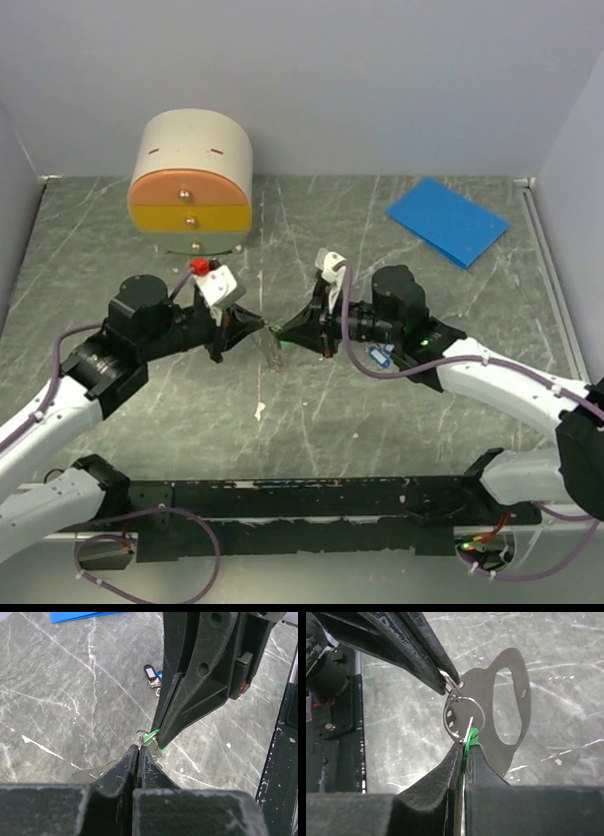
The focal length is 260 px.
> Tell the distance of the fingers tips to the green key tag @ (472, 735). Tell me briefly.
The gap is 13 mm.
